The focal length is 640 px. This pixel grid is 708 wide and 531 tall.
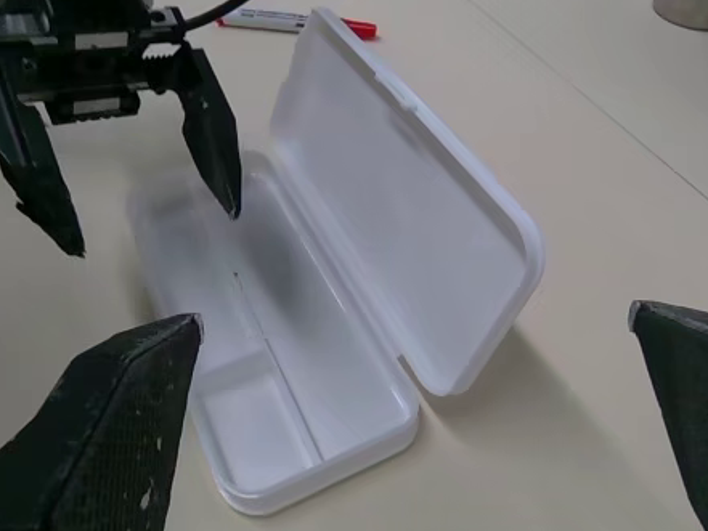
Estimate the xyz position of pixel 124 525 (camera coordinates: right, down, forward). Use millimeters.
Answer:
(-25, 29, 70)

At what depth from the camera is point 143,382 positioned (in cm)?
7.8

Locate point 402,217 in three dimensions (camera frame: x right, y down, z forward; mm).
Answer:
(22, -21, 278)

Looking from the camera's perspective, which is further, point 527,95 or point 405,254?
point 527,95

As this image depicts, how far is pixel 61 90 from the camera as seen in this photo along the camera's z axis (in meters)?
0.245

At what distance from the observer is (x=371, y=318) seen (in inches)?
11.83

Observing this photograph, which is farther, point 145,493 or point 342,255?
point 342,255

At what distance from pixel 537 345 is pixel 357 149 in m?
0.126

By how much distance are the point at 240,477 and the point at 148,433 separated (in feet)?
0.613

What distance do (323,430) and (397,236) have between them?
0.295 feet

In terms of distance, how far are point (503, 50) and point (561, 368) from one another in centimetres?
27.6

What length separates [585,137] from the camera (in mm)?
402

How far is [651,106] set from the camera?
0.422 m

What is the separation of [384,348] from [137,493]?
0.219m

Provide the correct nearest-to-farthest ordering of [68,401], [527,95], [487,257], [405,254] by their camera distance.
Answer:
1. [68,401]
2. [487,257]
3. [405,254]
4. [527,95]

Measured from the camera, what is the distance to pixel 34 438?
6.4cm

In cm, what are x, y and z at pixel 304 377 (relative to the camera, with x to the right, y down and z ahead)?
(-2.1, 5.0, 28.1)

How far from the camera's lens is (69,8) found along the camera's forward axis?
223mm

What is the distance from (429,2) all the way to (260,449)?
0.404 metres

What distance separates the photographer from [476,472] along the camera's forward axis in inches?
10.11

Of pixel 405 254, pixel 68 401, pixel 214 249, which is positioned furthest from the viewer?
pixel 214 249

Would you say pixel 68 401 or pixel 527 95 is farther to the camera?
pixel 527 95

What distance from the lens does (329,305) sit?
0.306 metres
